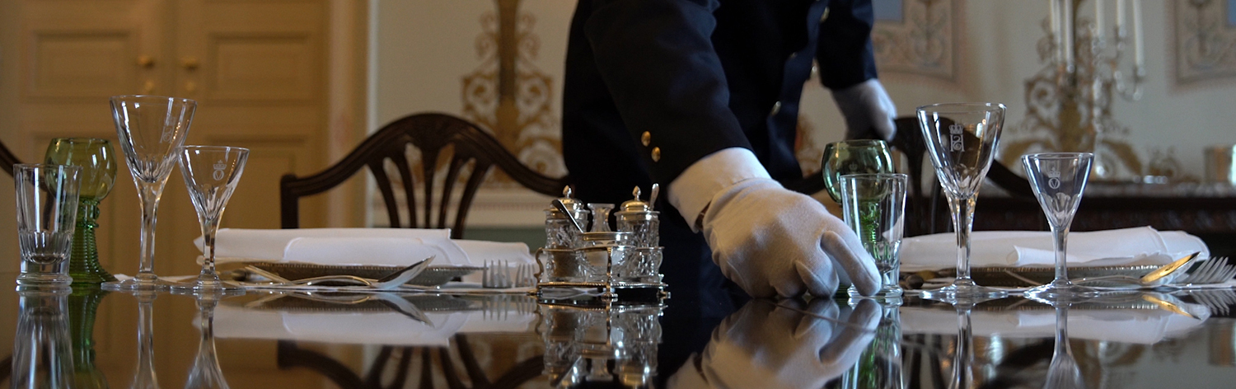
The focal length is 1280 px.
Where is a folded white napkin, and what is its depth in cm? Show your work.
Position in the image: (358, 246)
Edges: (194, 241), (531, 255)
Apparent size = sqrt((531 - 194)^2 + (255 - 241)^2) = 337 px
True size ≈ 38.3 cm
Depth = focal length * true size / apparent size = 1280 * 38.3 / 337 = 145.5 cm
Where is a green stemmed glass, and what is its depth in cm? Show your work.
Position in the image: (88, 200)
Edges: (84, 138), (89, 283)
Apparent size = sqrt((89 - 84)^2 + (283 - 138)^2) = 145 px
True size ≈ 16.1 cm
Depth = focal length * true size / apparent size = 1280 * 16.1 / 145 = 142.1 cm
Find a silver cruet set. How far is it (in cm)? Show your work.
Position in the image: (601, 250)
Edges: (536, 255), (660, 247)
Apparent size = sqrt((660 - 536)^2 + (255 - 247)^2) = 124 px
True size ≈ 11.5 cm
Depth = focal length * true size / apparent size = 1280 * 11.5 / 124 = 118.7 cm
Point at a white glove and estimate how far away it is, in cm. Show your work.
Position in the image: (783, 242)
Edges: (704, 213), (877, 278)
Apparent size = sqrt((877 - 704)^2 + (278 - 213)^2) = 185 px
True size ≈ 17.7 cm
Depth = focal length * true size / apparent size = 1280 * 17.7 / 185 = 122.5 cm
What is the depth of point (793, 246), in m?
1.192
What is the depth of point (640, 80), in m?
1.588
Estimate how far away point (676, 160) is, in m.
1.480
